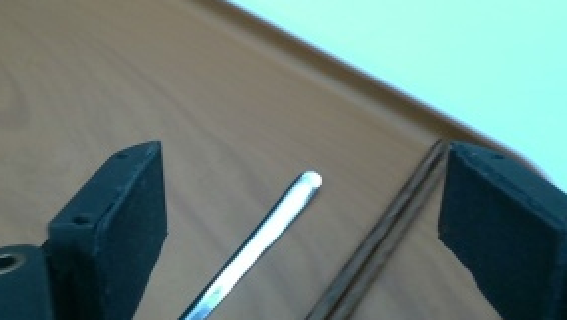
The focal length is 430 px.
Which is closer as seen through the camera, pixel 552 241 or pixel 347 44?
pixel 552 241

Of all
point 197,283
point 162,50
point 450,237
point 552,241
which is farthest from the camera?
point 162,50

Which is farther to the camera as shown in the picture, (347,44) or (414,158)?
(347,44)

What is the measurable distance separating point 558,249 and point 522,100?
0.177 metres

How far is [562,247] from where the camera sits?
0.069 m

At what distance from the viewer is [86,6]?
0.257m

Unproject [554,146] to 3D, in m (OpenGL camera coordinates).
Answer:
(0.126, 0.007, -0.206)

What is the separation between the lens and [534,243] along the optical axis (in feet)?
0.245

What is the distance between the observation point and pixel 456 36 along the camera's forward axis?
0.249 meters

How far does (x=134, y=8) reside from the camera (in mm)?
255

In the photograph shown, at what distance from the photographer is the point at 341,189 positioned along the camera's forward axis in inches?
7.37

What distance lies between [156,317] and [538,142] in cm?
18.5

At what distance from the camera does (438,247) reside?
0.174 metres

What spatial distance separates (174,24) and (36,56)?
7.8 cm

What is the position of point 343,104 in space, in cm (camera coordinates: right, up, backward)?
(2.9, 2.8, -21.5)

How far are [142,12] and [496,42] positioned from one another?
8.17 inches

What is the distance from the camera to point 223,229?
175 mm

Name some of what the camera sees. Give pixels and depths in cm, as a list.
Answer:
- chopsticks (373, 243): 17.4 cm
- spoon handle (243, 267): 16.7 cm
